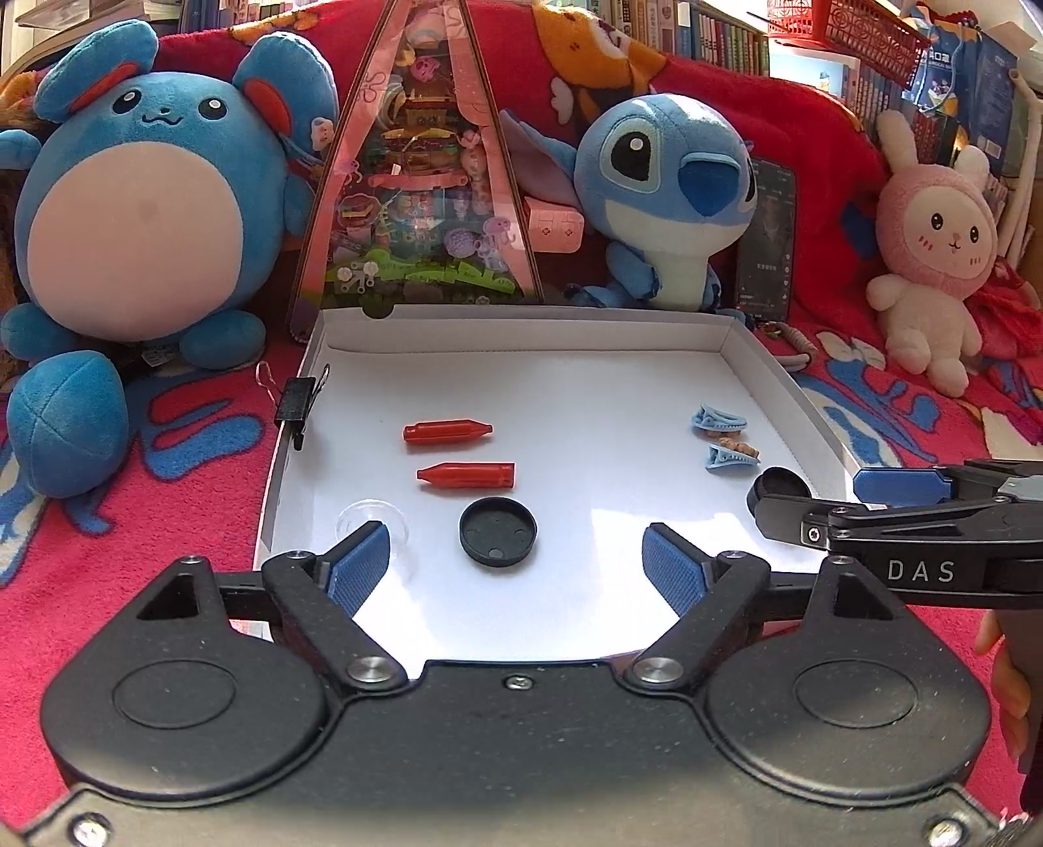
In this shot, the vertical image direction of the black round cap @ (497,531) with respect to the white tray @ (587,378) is down.
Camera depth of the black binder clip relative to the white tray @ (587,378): closer.
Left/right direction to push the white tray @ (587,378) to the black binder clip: left.
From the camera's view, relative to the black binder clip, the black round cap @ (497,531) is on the right.
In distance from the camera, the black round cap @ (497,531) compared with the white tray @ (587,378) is closer.
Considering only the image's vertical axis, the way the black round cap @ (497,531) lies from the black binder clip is down.
